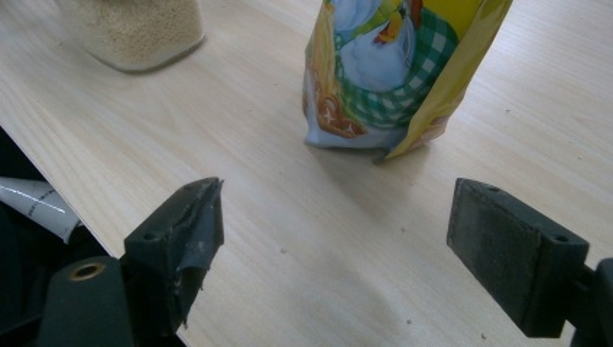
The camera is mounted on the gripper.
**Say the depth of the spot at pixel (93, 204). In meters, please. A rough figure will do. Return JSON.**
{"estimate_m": 0.15}

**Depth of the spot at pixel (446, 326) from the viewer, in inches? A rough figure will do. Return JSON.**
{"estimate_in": 5}

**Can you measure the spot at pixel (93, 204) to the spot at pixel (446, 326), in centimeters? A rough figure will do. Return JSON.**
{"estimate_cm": 16}

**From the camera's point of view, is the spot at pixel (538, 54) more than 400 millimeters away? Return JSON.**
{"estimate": false}

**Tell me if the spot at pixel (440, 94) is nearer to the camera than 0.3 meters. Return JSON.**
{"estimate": true}

